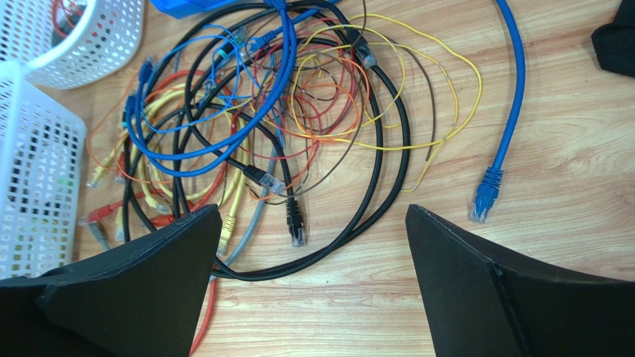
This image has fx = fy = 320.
Along the gripper's pointing direction, how far is the fingertip plane from the plug @ (486,197)? I'd say 59 millimeters.
side-to-side offset of the plug @ (486,197) from fingertips 131 millimeters right, roughly.
State the distance between the gripper fingertips and the smaller white basket @ (42,130). That's about 420 millimeters.
